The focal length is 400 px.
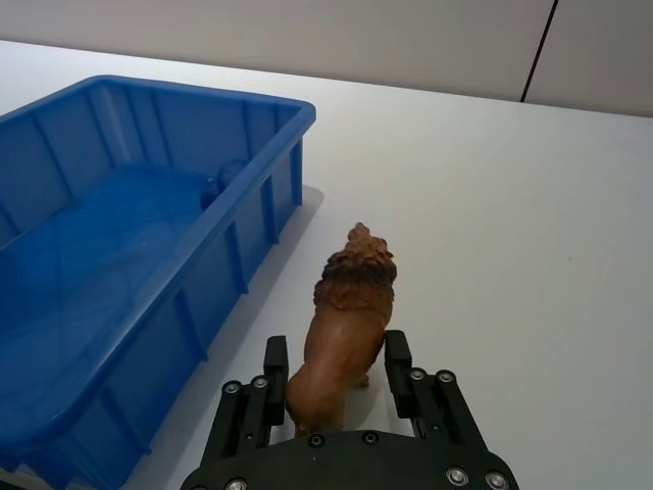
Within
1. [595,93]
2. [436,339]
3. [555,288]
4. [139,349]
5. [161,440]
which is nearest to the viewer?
[139,349]

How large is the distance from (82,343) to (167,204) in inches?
4.85

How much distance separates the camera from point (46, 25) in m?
0.58

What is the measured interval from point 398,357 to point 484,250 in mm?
155

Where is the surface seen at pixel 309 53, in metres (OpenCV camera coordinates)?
(-0.020, -0.249, 0.518)

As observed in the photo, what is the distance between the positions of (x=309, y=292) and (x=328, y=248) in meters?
0.04

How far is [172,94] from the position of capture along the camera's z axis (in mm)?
291

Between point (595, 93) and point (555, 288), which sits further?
point (595, 93)

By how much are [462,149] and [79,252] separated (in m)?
0.34

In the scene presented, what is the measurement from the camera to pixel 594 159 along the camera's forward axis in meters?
0.38

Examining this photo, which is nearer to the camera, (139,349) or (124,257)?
(139,349)

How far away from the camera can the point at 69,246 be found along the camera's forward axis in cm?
26.0

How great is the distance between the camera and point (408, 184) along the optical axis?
1.116ft

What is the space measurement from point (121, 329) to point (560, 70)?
524 millimetres

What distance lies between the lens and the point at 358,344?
0.16 metres

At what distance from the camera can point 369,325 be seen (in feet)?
0.55

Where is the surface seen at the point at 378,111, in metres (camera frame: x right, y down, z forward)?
(0.059, -0.150, 0.451)

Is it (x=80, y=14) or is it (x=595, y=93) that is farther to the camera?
(x=80, y=14)

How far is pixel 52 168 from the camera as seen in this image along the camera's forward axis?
10.87 inches

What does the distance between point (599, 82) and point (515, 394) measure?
0.43 metres

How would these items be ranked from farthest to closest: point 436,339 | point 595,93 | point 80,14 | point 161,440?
point 80,14 → point 595,93 → point 436,339 → point 161,440

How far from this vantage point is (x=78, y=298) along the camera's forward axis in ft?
0.75

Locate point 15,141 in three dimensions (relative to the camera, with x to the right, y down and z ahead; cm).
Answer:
(-19.4, -6.5, 25.0)
